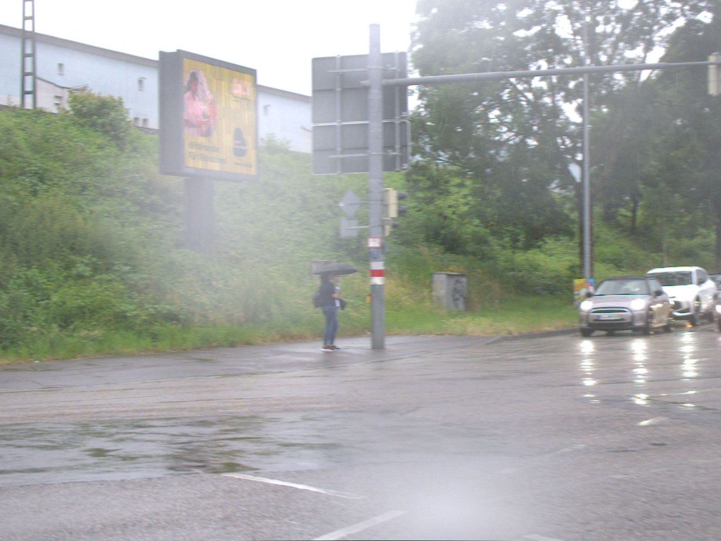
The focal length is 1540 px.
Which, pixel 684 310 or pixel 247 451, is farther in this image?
pixel 684 310

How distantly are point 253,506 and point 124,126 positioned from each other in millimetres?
34669

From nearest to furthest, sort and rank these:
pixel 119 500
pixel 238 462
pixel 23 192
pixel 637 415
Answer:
pixel 119 500 → pixel 238 462 → pixel 637 415 → pixel 23 192

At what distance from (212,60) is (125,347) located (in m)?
9.47

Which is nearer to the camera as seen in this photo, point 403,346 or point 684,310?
point 403,346

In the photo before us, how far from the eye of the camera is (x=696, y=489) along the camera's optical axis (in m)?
9.31

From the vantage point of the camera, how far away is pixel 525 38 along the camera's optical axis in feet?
146

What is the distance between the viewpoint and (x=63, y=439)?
12.7 metres

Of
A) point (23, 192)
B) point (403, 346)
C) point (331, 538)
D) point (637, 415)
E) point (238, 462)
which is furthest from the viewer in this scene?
point (23, 192)

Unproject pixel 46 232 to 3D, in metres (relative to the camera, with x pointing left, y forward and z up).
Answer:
(6.26, 30.74, 0.75)

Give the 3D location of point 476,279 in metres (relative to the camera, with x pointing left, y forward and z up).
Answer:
(-3.36, 44.88, -0.26)

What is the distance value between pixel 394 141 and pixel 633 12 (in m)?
17.5

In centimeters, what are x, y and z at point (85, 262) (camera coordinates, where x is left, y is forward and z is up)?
(552, 3105, 16)

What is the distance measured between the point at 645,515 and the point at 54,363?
19.5 meters

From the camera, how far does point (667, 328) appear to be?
120 ft

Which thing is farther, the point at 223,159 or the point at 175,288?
the point at 223,159

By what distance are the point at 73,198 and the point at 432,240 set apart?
21785 millimetres

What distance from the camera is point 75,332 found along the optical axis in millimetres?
28324

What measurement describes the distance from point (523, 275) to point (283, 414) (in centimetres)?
3601

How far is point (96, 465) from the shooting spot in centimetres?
1092

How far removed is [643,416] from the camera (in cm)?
1359

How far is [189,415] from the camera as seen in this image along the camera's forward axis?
610 inches

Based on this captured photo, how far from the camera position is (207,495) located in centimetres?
963
